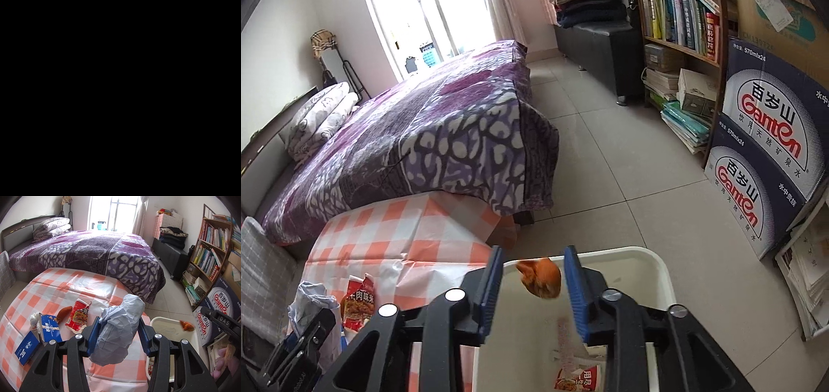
What depth would a depth sensor at the camera report for the white bin near (165, 324)?
0.306 m

How far from the camera would you say the purple bed near (90, 252) is?
0.447 m

Say whether the surface at (117, 313) sits closer to the lens than the checked table near (50, 292) does. Answer yes or no.
yes

Work out how far the white bin near (165, 324) is from the purple bed near (90, 252).
0.497 m

Depth to the surface at (101, 217), please.
1.828 m

Give me the depth of the red snack packet near (78, 315).
0.217 m

